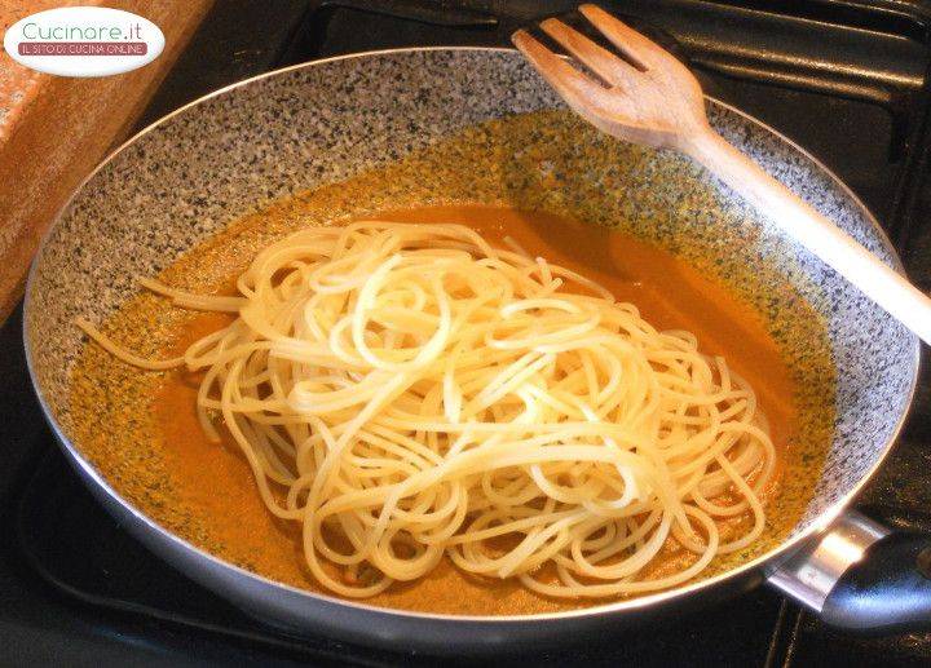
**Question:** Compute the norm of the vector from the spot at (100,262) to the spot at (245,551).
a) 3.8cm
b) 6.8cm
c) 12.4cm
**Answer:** c)

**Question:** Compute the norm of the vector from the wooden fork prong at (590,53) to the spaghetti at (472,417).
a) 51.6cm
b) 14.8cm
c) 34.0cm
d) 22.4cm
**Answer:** b)

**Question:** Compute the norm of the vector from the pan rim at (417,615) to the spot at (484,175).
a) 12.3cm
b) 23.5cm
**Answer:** b)

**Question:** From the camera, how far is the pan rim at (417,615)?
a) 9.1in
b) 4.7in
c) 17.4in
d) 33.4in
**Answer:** c)

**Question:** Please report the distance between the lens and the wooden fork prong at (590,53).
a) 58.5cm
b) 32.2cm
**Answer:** a)

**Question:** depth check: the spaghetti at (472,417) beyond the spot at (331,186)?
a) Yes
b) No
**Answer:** b)

